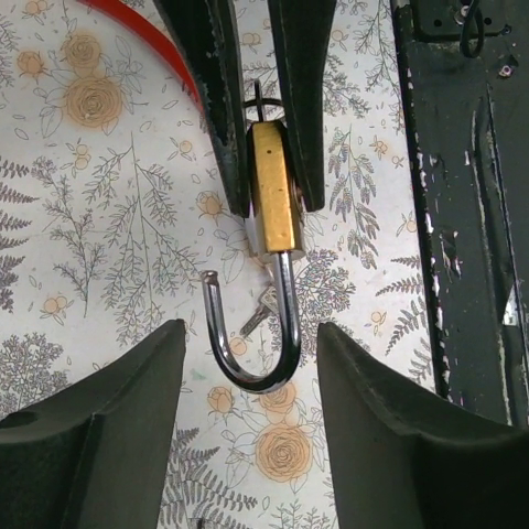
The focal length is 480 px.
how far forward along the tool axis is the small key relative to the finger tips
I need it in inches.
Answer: 4.0 inches
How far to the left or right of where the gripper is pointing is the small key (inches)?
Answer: left by 0.2 inches
